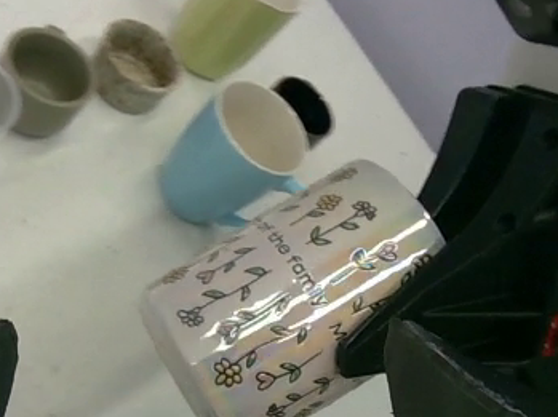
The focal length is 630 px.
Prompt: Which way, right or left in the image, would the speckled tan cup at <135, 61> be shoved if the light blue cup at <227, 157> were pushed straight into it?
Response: left

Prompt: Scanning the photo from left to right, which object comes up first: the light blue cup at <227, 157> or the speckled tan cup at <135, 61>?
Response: the speckled tan cup

